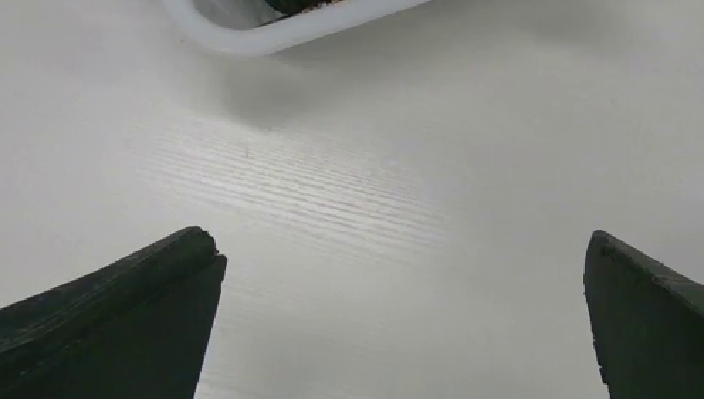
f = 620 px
Operator: Measure the surface at (26, 273) to the basket at (236, 37), straight line.
Robot: I'd say 19.6 cm.
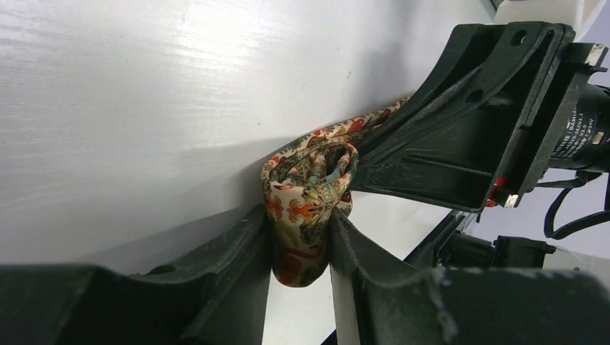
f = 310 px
Operator: Measure the surface at (481, 247) to the surface at (80, 259), straight line.
Robot: I'd say 55.0 cm.
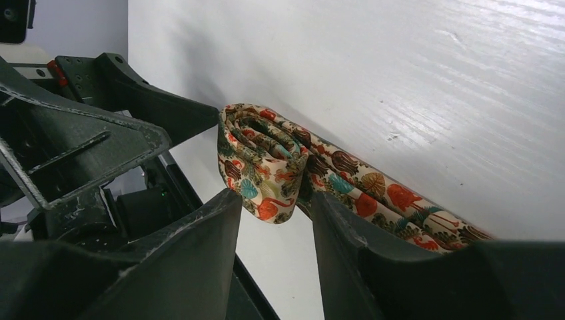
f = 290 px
Operator: Measure the small coil at (261, 160) to the surface at (120, 105), straight line.
Robot: I'd say 17.1 cm.
